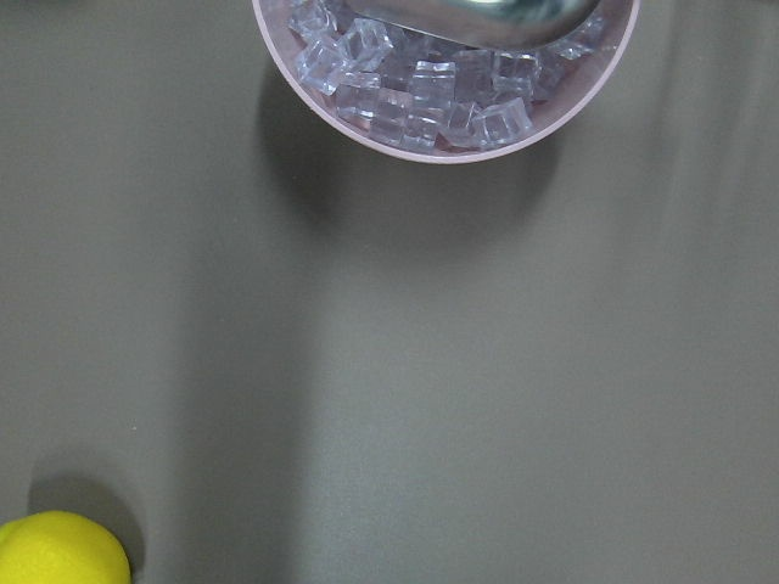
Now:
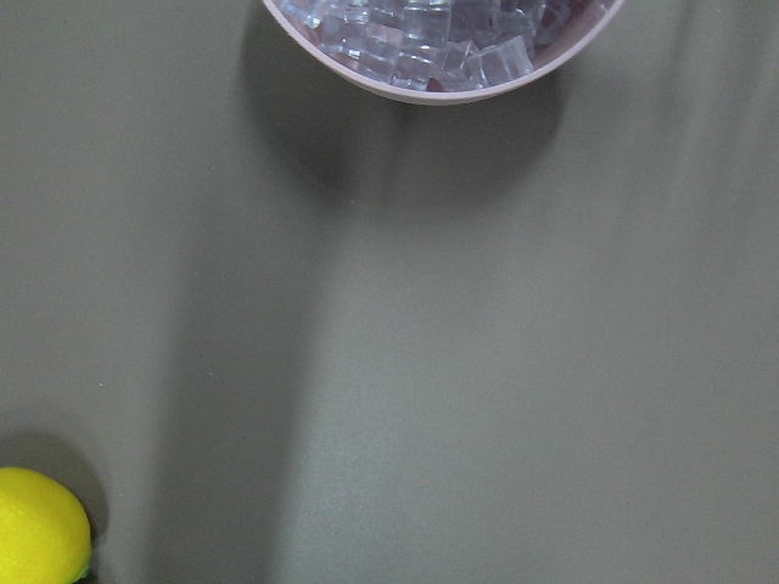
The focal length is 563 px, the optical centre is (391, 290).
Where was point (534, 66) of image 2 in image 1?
[534, 123]
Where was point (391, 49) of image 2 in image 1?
[401, 111]
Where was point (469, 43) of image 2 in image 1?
[472, 104]
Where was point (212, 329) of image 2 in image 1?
[238, 371]
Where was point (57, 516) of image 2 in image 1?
[100, 556]
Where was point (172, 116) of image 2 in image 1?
[194, 173]
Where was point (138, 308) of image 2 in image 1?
[167, 354]
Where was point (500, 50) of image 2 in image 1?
[502, 112]
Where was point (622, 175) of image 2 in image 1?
[616, 213]
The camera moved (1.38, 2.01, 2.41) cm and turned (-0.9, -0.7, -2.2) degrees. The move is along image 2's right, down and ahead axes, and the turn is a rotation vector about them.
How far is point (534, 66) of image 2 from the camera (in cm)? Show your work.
In image 1: (534, 123)
Lens distortion: small
Without the rotation = (534, 123) rotated by (0.9, 0.7, 2.2) degrees = (549, 119)
Disparity in y = 119 - 66 = 53 px
Pixels from centre = 119 - 290 = -171 px
Depth = (focal length * move down - pixels from centre * move ahead) / disparity = (563 * 2.01 - (-171) * 2.41) / 53 = (1131.63 - (-412.11)) / 53 = 1543.74 / 53 = 29.1 cm
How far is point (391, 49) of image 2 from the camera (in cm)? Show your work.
In image 1: (401, 111)
Lens distortion: small
Without the rotation = (401, 111) rotated by (0.9, 0.7, 2.2) degrees = (415, 102)
Disparity in y = 102 - 49 = 53 px
Pixels from centre = 102 - 290 = -188 px
Depth = (focal length * move down - pixels from centre * move ahead) / disparity = (563 * 2.01 - (-188) * 2.41) / 53 = (1131.63 - (-453.08)) / 53 = 1584.71 / 53 = 29.9 cm
